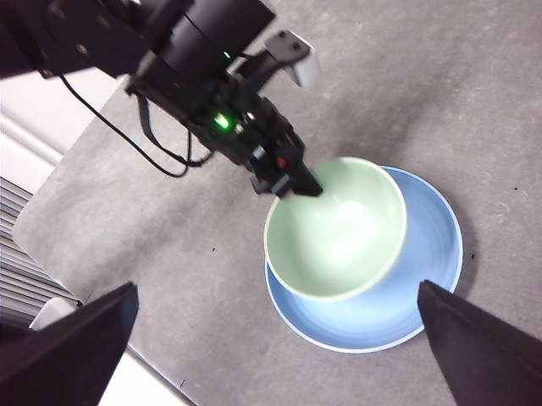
- Looking at this photo, would you say the spot at pixel (412, 37) is nearer to the camera than the bowl @ (334, 228)? Reply YES or NO.
- NO.
- How far into the scene is the spot at pixel (11, 162), counting from the camera? Round it.
- 130 cm from the camera.
- Give the pixel coordinates of the plate.
- (432, 254)
